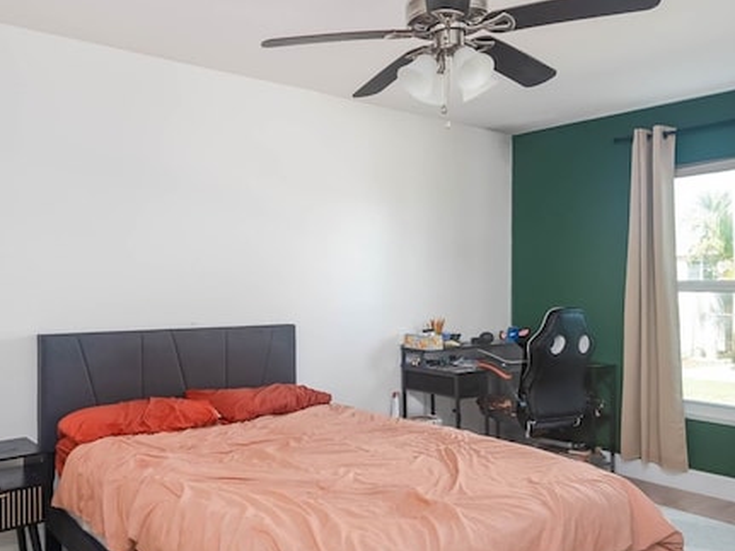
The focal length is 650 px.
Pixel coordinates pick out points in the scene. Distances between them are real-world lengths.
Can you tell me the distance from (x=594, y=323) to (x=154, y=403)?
10.9ft

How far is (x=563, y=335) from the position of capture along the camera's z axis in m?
4.03

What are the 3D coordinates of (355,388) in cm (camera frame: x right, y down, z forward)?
(-9, 77, 444)

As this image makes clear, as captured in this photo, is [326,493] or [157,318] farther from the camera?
[157,318]

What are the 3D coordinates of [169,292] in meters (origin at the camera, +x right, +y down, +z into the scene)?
(-1.11, 0.10, 3.57)

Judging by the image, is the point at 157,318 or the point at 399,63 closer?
the point at 399,63

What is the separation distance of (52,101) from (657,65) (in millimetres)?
3288

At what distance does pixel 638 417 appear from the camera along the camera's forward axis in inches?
182

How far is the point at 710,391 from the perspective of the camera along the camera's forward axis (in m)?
4.53

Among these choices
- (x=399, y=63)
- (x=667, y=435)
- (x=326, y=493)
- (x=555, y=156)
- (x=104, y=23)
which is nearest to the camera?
(x=326, y=493)

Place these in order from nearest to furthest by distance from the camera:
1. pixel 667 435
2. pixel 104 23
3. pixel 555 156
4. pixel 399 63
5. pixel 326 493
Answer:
1. pixel 326 493
2. pixel 399 63
3. pixel 104 23
4. pixel 667 435
5. pixel 555 156

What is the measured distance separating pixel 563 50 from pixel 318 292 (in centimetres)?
202

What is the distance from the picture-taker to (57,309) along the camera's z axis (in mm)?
3149

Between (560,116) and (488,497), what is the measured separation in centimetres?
359

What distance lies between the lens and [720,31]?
330 centimetres

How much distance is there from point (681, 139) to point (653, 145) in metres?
0.18

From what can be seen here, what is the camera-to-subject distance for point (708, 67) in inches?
151

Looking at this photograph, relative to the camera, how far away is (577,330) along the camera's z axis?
4110 millimetres

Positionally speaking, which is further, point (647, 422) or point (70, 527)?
point (647, 422)

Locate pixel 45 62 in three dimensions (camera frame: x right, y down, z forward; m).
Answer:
(-1.60, -1.06, 3.14)

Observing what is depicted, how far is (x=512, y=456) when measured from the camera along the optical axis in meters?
2.61

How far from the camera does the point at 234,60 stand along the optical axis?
359 cm

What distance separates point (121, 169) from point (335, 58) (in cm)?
130
